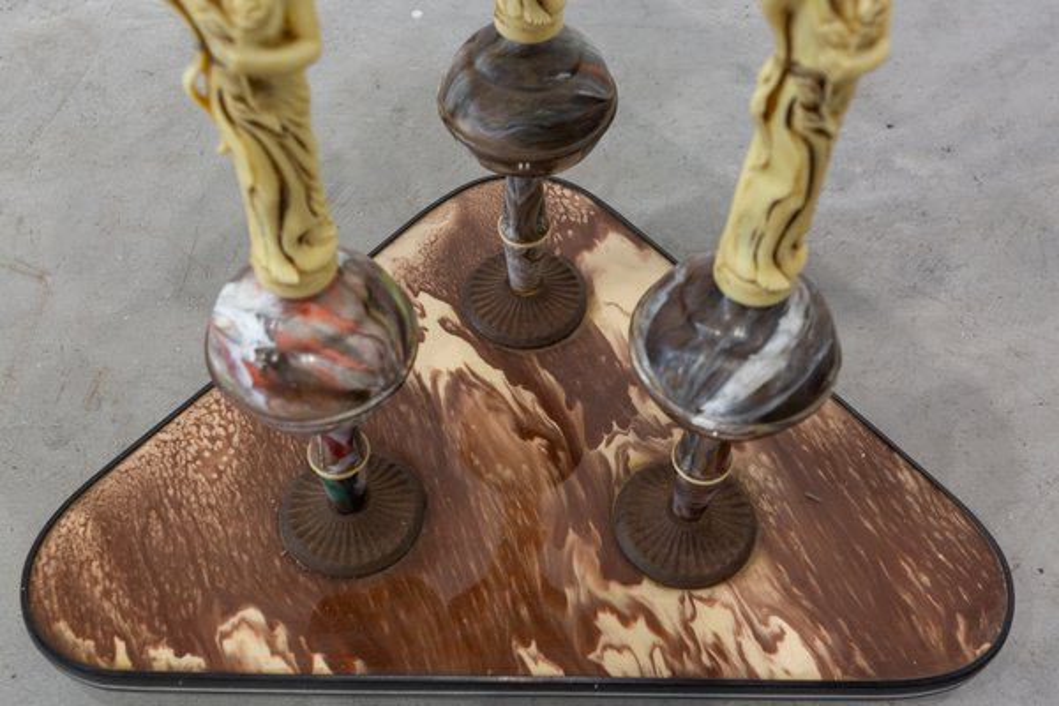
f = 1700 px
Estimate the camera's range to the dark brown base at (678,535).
Somewhere near 158.3 cm.
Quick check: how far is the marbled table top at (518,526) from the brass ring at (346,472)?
Around 18.6 cm, point to point.
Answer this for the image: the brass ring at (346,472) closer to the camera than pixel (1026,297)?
yes
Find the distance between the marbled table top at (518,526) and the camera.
Roughly 161.0 cm.
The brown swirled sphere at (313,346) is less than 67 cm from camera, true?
no
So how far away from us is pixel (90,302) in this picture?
Somewhere near 198.8 cm.
